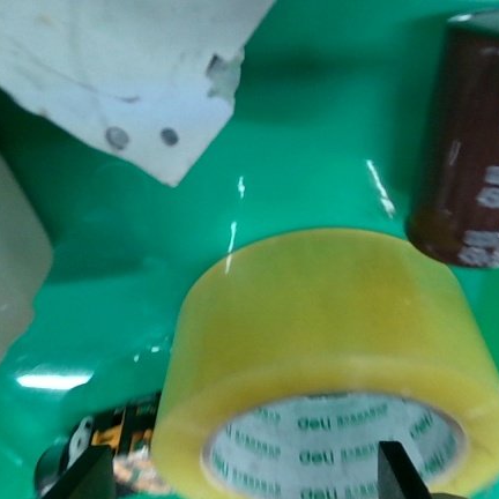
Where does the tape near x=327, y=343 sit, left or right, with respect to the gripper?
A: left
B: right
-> B: right
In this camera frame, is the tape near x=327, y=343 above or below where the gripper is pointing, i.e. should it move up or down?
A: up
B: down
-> A: up
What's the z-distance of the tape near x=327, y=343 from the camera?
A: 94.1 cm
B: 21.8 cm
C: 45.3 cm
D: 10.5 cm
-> D: 10.5 cm
